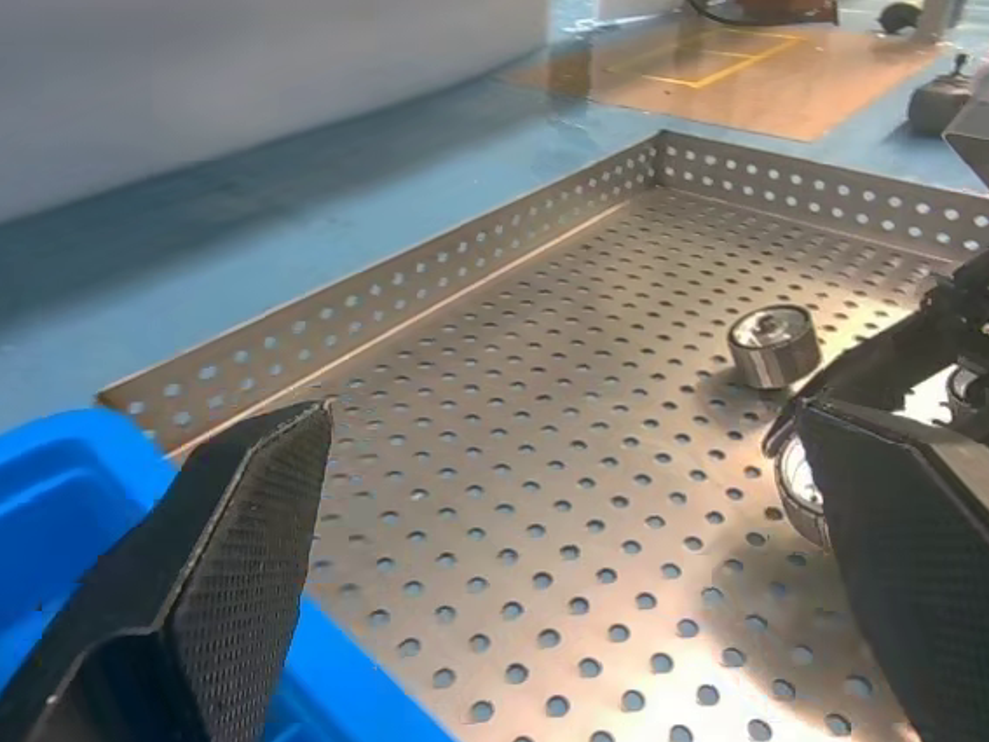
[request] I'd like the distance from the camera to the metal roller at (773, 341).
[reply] About 28.0 centimeters
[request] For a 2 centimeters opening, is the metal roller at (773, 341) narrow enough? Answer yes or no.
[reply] No
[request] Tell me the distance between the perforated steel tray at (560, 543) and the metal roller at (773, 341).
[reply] About 12.7 centimeters
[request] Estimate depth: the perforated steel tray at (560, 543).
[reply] About 23.2 centimeters
